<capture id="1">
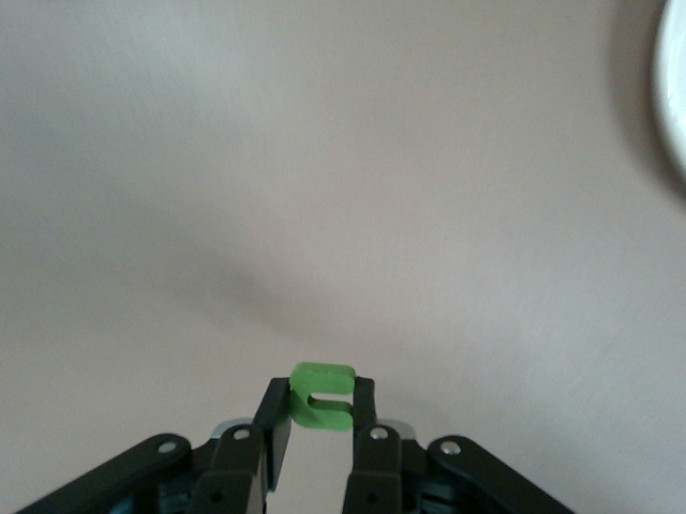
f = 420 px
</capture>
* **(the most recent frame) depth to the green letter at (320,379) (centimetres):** 14.9
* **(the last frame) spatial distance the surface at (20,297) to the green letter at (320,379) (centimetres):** 19.3
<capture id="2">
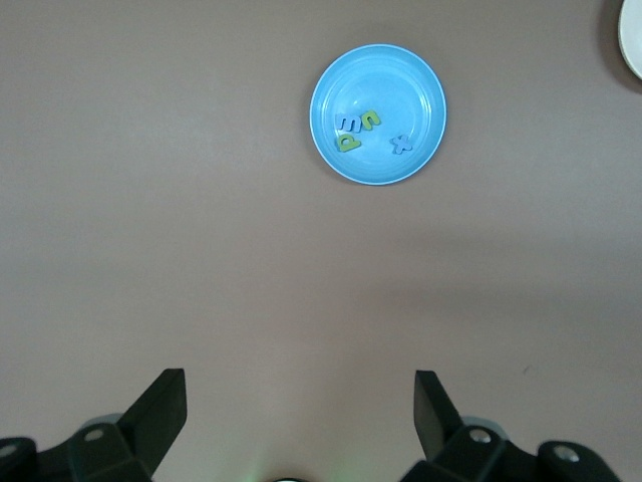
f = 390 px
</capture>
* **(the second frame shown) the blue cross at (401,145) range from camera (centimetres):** 59.4
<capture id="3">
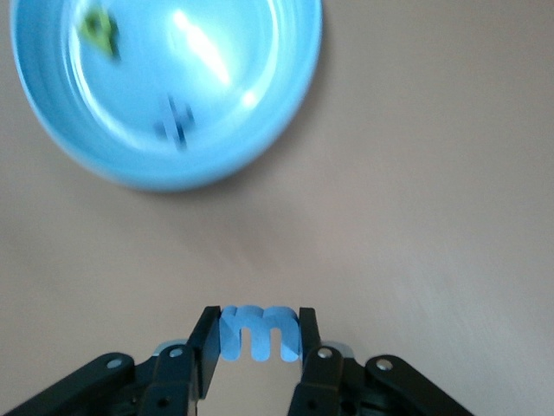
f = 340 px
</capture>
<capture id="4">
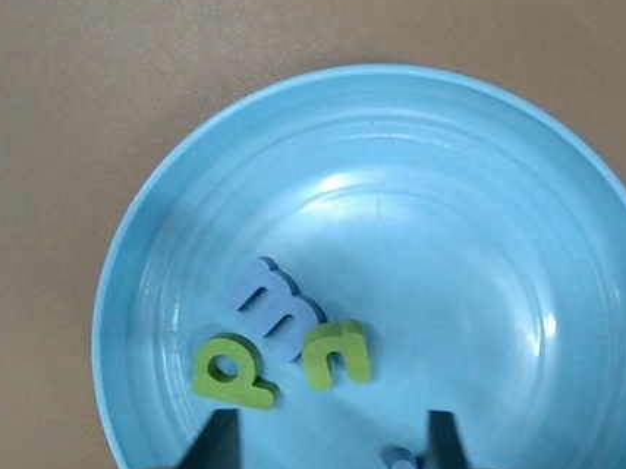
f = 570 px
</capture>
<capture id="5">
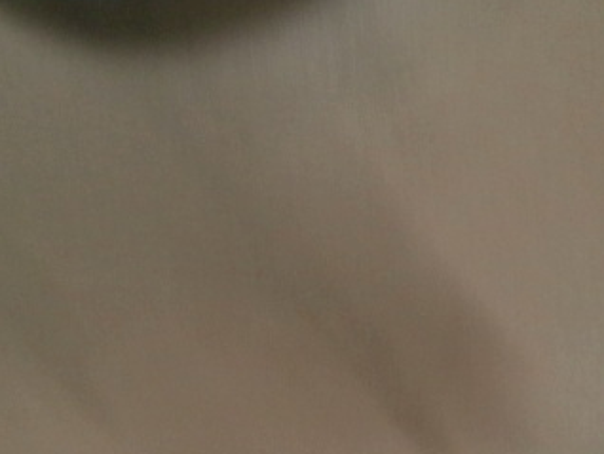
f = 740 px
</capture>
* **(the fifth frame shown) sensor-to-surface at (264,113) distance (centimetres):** 21.4
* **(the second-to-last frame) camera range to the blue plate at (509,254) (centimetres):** 20.0
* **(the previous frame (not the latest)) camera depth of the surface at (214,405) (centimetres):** 22.3
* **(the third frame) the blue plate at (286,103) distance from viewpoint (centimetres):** 20.2
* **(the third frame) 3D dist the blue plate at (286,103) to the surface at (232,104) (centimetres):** 4.1
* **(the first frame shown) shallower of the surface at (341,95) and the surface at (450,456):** surface at (450,456)
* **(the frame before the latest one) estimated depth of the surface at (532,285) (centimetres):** 19.9
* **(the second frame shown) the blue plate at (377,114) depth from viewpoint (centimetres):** 58.8
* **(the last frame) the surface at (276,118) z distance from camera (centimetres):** 21.4
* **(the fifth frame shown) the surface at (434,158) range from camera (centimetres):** 20.5
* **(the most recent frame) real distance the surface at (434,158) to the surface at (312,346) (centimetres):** 6.3
